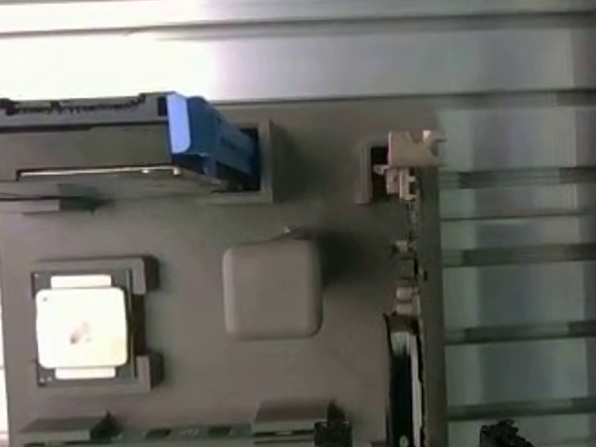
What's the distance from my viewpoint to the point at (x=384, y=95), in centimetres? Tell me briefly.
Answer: Seen from the camera, the point at (x=384, y=95) lies at a depth of 35.8 centimetres.
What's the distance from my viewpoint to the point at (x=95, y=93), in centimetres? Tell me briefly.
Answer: Seen from the camera, the point at (x=95, y=93) lies at a depth of 37.3 centimetres.
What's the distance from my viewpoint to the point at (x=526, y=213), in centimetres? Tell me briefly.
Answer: Seen from the camera, the point at (x=526, y=213) lies at a depth of 35.3 centimetres.
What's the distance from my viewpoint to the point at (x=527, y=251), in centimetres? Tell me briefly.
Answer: Seen from the camera, the point at (x=527, y=251) lies at a depth of 35.4 centimetres.
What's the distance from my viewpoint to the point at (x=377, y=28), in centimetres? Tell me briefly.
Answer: Seen from the camera, the point at (x=377, y=28) lies at a depth of 35.7 centimetres.
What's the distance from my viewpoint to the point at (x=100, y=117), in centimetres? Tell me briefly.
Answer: Seen from the camera, the point at (x=100, y=117) lies at a depth of 21.1 centimetres.
